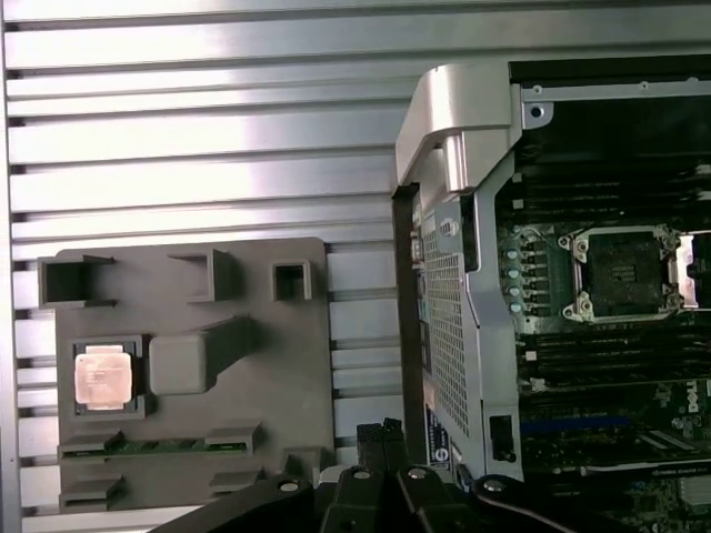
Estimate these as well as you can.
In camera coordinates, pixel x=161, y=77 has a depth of 36.6 cm.
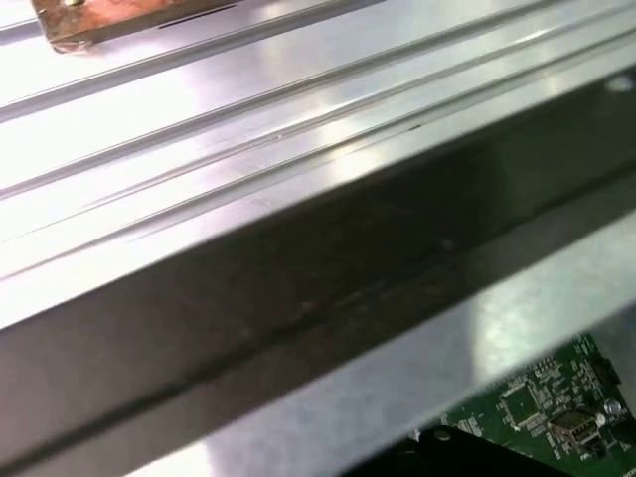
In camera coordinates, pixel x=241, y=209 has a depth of 19.7 cm.
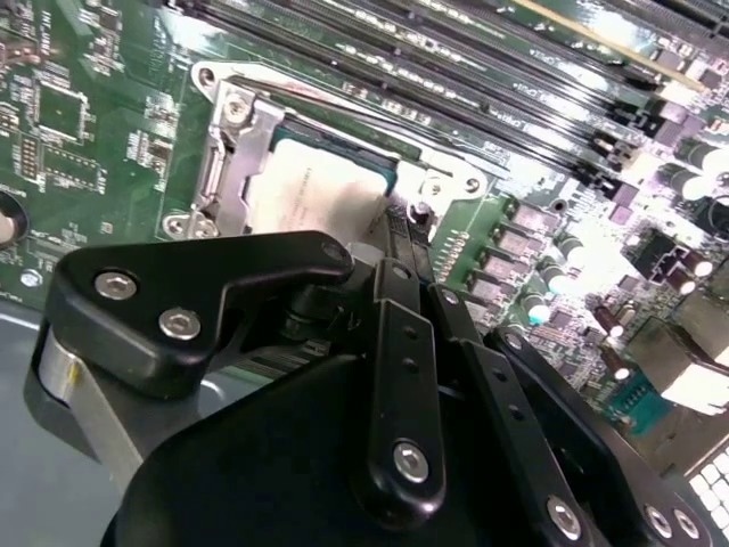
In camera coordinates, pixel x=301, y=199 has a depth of 15.4 cm.
